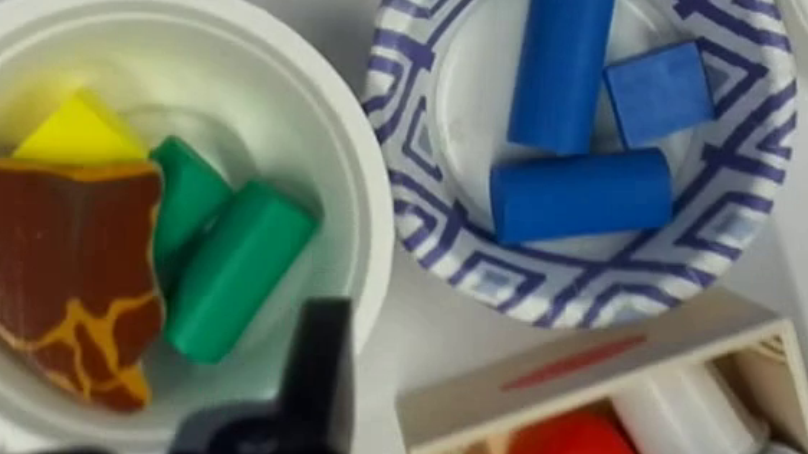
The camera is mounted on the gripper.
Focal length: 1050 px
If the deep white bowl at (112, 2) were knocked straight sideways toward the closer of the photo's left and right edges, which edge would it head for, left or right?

left

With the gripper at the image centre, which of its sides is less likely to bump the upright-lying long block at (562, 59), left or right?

left

